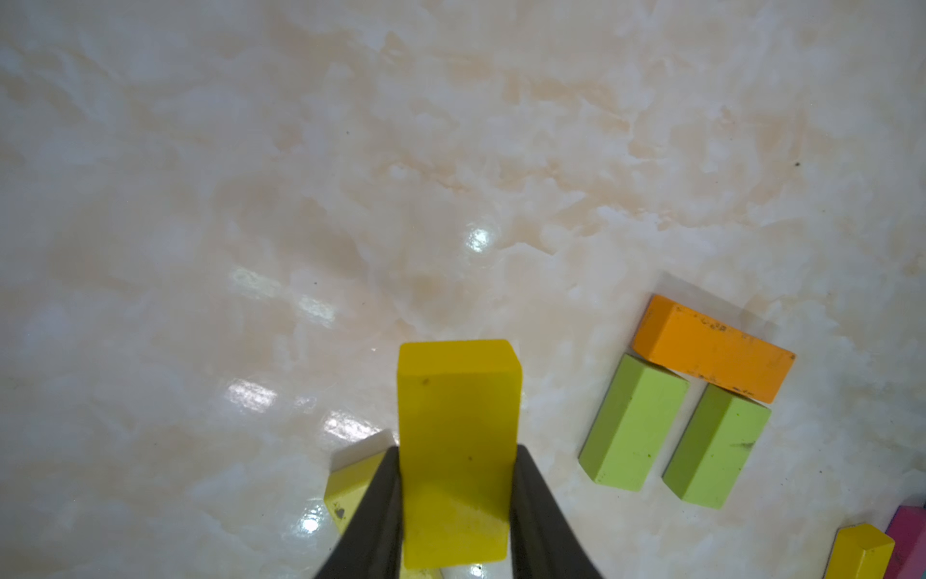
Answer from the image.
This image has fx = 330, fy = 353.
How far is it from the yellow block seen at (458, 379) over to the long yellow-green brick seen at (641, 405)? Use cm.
12.3 centimeters
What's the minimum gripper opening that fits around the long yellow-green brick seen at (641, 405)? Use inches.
1.3 inches
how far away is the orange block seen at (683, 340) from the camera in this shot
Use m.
0.152 meters
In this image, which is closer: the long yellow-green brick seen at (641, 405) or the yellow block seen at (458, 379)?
the yellow block
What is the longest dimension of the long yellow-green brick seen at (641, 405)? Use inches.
2.4 inches
